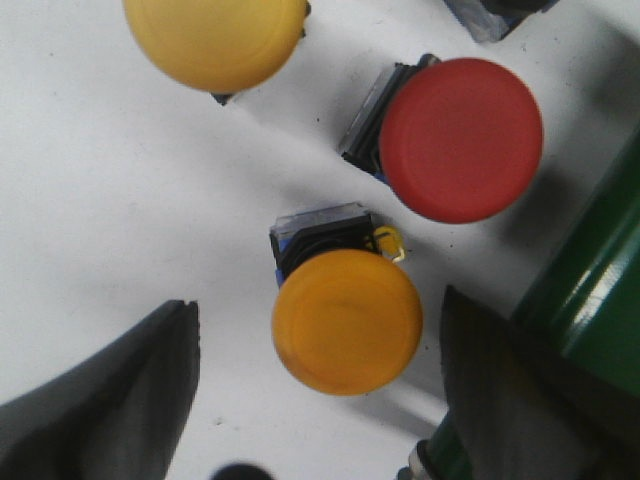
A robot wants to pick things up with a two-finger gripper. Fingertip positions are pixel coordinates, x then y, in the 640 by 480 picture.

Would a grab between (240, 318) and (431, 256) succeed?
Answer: Yes

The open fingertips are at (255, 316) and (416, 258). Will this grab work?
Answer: Yes

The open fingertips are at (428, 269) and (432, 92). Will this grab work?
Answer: No

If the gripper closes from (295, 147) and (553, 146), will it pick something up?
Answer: Yes

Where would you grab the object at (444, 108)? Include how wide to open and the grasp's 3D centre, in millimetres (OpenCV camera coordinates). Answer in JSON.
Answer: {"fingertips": [[449, 241], [455, 18]], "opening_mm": 64, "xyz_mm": [38, -24, 143]}

